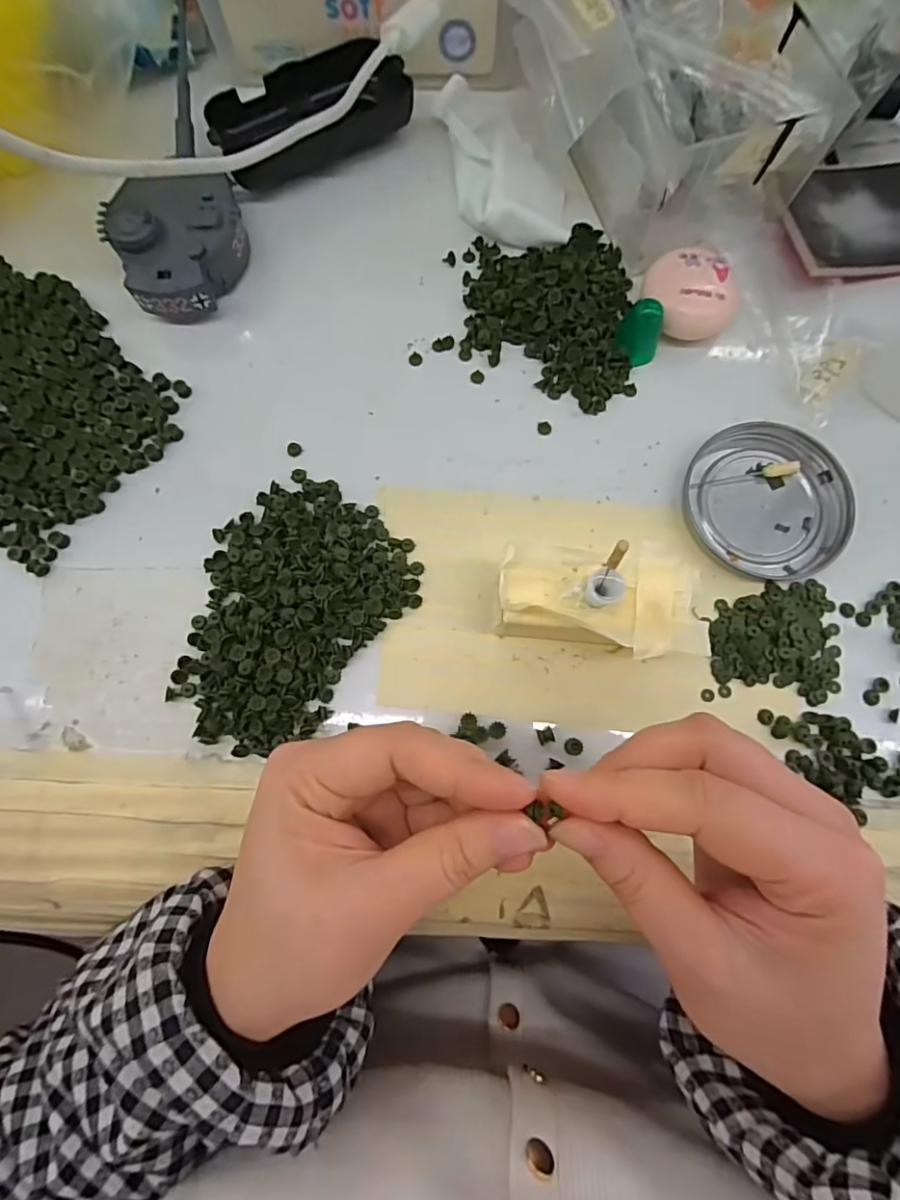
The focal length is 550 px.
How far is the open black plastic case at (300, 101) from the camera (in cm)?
30.8
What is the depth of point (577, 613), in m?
0.23
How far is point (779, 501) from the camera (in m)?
0.27
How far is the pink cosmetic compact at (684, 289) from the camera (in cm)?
28.5
